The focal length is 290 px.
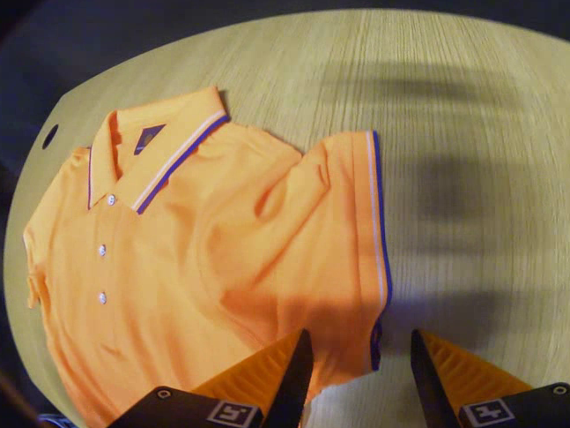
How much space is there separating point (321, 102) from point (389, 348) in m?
0.188

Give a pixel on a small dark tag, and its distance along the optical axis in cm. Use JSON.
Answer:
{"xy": [148, 137], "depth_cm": 23.3}

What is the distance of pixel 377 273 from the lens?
0.463 feet

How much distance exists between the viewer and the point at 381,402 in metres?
0.122

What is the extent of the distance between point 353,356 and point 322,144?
0.142 meters

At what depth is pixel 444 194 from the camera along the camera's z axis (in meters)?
0.146

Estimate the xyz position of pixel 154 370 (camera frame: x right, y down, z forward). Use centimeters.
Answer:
(-10.4, 12.2, 16.0)

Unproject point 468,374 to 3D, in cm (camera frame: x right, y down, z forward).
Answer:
(6.6, 7.3, 7.6)

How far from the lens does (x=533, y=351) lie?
0.098 metres

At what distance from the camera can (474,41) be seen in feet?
0.567

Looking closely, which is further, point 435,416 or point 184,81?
point 184,81

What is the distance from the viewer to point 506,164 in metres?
0.137

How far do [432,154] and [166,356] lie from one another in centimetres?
23.5

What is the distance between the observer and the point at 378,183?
15.8 centimetres

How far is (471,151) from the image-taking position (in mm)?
147

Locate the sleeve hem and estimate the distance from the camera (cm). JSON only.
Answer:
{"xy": [379, 231], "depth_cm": 14.9}

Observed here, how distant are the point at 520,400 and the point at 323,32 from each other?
32.0 centimetres

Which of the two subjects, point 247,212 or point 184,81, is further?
point 184,81

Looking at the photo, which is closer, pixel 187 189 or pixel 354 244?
pixel 354 244
